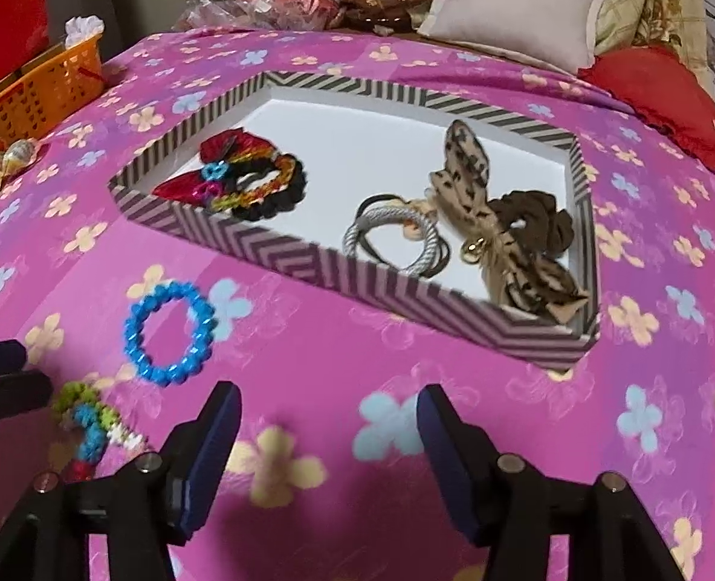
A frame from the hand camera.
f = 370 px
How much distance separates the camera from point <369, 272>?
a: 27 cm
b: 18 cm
b

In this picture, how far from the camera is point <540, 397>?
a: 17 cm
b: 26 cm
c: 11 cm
a

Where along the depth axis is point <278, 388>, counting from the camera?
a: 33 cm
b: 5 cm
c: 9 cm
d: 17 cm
d

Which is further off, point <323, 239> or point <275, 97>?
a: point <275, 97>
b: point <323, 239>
a

